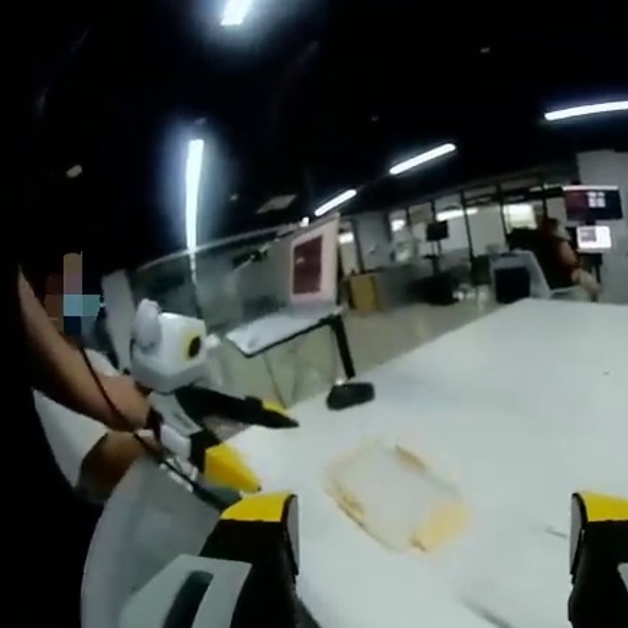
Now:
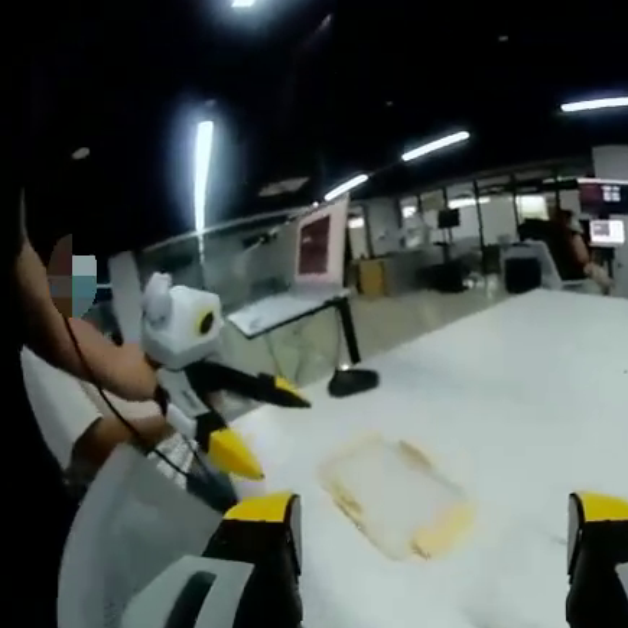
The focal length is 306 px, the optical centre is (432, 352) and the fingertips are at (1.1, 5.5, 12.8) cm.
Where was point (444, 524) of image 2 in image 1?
[441, 521]
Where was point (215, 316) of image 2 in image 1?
[203, 341]
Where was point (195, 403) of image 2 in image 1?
[188, 423]
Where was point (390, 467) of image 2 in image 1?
[387, 470]
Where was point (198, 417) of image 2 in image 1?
[192, 436]
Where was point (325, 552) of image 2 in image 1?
[325, 551]
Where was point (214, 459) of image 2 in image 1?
[210, 478]
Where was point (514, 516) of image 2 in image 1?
[508, 511]
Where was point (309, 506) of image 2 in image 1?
[309, 507]
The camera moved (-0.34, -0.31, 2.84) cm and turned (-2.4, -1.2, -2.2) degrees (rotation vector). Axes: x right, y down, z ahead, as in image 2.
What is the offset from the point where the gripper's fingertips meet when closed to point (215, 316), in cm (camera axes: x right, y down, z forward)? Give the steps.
Same point in image 1: (203, 341)
Lens distortion: too large to triangulate
Estimated depth ≈ 23.3 cm
Right of the camera ≈ -20.3 cm
Down from the camera ≈ -3.4 cm
From the fingertips = (right, down, depth) - fingertips = (-20.3, -3.4, 23.3) - (1.1, 5.5, 12.8) = (-21.4, -8.9, 10.5) cm
Between the fingers? no
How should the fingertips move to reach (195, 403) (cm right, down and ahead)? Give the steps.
Same point in image 1: (188, 423)
Lens distortion: too large to triangulate
Estimated depth ≈ 19.7 cm
Right of the camera ≈ -19.8 cm
Down from the camera ≈ 4.2 cm
From the fingertips = (right, down, depth) - fingertips = (-19.8, 4.2, 19.7) - (1.1, 5.5, 12.8) = (-20.9, -1.3, 6.9) cm
Between the fingers? no
